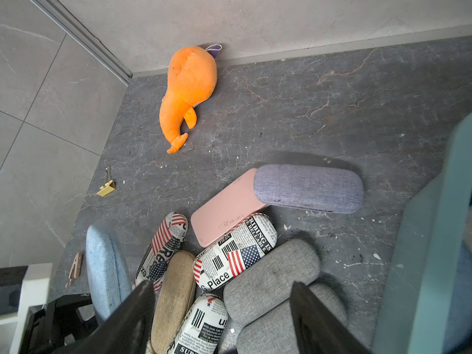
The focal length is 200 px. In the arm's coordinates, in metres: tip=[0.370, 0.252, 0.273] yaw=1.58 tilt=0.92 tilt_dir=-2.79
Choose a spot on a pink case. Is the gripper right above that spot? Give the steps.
Pink case: at (236, 203)
Where the gripper would land: (288, 271)
Gap right in the image: about -0.079 m
Gap up in the image: about 0.103 m
Image right, in the arm's axes = (cos(yaw), sin(yaw)) = (cos(1.58), sin(1.58)) = (-0.009, 1.000)
Image up, in the arm's axes = (-sin(yaw), cos(yaw)) = (-1.000, -0.009)
Move = gap right * image right + gap up * image up = -0.079 * (-0.009, 1.000) + 0.103 * (-1.000, -0.009) = (-0.102, -0.080) m
Target = tip + move = (0.370, 0.252) + (-0.102, -0.080) = (0.268, 0.172) m
Length of the move = sqrt((-0.102)^2 + (-0.080)^2) = 0.130 m
Lined up (within 0.02 m)? 0.130 >= 0.02, so no
